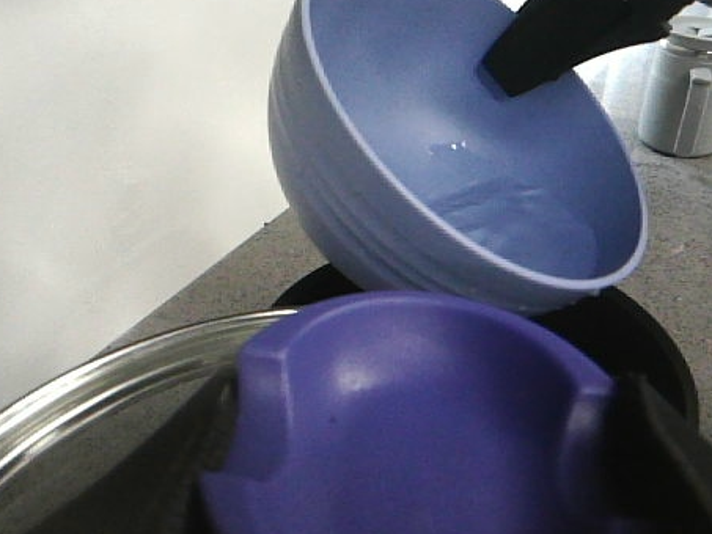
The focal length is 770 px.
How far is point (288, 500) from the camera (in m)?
0.103
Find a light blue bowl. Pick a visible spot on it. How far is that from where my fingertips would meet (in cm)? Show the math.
Where the fingertips would meet: at (429, 428), depth: about 11.6 cm
Light blue bowl: at (428, 181), depth: about 31.5 cm
Forward = object depth - fingertip depth = 31.5 - 11.6 = 19.9 cm
Right of the fingertips: about -0.1 cm
Down from the fingertips: about -4.4 cm
Distance = sqrt(forward^2 + right^2 + down^2) = sqrt(19.9^2 + (-0.1)^2 + (-4.4)^2) = 20.4 cm
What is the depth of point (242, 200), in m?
0.597
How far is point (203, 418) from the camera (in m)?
0.100
